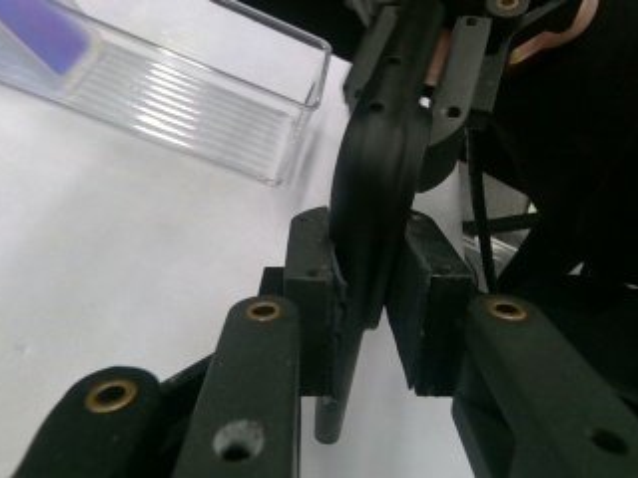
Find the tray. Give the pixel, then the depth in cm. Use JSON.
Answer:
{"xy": [190, 94], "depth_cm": 34.6}

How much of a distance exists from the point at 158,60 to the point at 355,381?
0.298 m

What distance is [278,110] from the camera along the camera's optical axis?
1.237 feet

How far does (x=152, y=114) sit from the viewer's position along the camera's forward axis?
1.040ft

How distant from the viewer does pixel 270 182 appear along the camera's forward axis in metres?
0.320

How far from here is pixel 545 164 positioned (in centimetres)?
29.5

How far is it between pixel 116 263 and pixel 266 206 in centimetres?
10.8

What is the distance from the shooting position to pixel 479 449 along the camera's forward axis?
6.9 cm

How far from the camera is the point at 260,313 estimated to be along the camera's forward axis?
75 mm

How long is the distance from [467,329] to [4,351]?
0.208m

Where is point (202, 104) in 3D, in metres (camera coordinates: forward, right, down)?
(0.345, -0.094, -0.108)

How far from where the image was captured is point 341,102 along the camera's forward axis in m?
0.425

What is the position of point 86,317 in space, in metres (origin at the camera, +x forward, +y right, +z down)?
(0.214, -0.116, 0.039)

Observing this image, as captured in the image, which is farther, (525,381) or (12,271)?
(12,271)

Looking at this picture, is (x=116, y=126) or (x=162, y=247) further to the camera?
(x=116, y=126)

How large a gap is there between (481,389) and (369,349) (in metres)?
0.201

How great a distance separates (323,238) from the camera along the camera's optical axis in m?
0.097

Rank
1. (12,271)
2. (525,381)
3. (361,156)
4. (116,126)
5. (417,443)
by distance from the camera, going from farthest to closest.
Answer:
1. (116,126)
2. (417,443)
3. (12,271)
4. (361,156)
5. (525,381)
